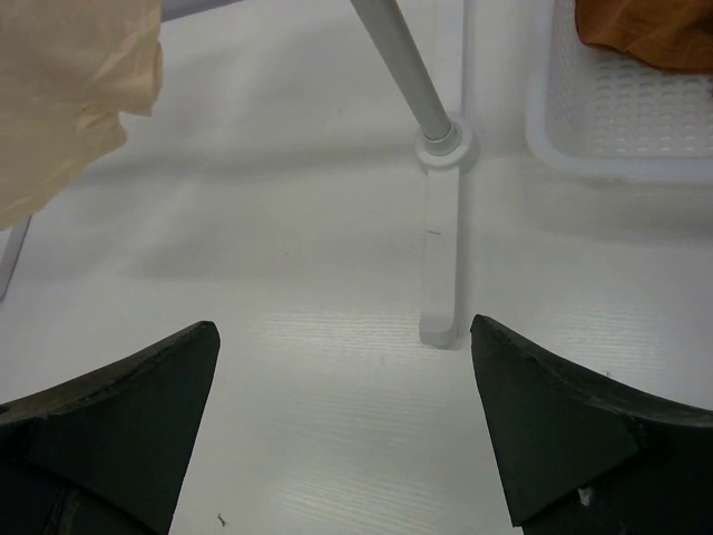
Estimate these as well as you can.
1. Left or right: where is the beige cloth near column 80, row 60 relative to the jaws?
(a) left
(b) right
a
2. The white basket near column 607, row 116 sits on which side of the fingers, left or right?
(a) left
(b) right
b
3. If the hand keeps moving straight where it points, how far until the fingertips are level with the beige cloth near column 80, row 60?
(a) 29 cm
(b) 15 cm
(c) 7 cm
a
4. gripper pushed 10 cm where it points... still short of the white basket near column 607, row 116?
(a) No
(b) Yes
b
